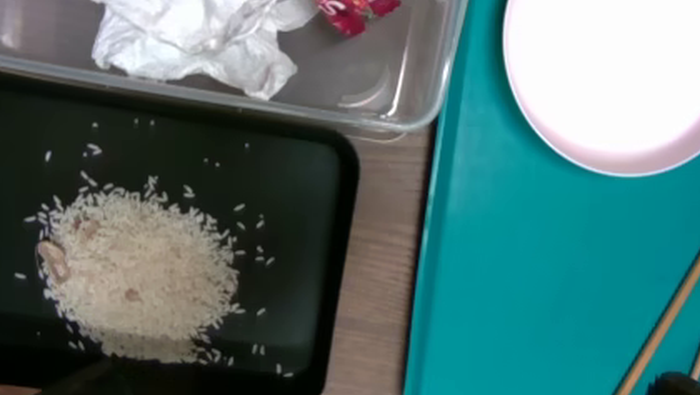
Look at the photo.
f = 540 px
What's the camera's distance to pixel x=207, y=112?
37.0 cm

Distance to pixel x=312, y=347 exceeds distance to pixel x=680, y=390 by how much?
30.9 cm

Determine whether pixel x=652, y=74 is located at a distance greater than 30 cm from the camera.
yes

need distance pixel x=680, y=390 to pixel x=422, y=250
29.4 cm

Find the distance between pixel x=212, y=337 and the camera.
38.6 cm

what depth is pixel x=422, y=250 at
37.5 cm

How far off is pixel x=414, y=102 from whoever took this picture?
37.1 cm

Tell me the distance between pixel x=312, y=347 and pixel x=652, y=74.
31.6 cm

